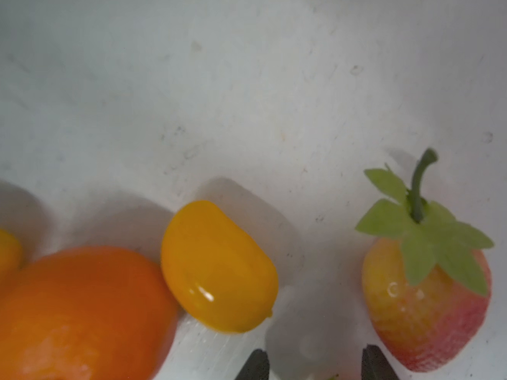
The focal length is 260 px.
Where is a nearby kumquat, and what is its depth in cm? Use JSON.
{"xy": [216, 266], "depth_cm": 7.5}
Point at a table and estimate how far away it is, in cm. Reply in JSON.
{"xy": [270, 100], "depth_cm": 8.7}
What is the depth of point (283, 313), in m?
0.098
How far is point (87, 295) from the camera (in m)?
0.065
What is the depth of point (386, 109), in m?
0.094
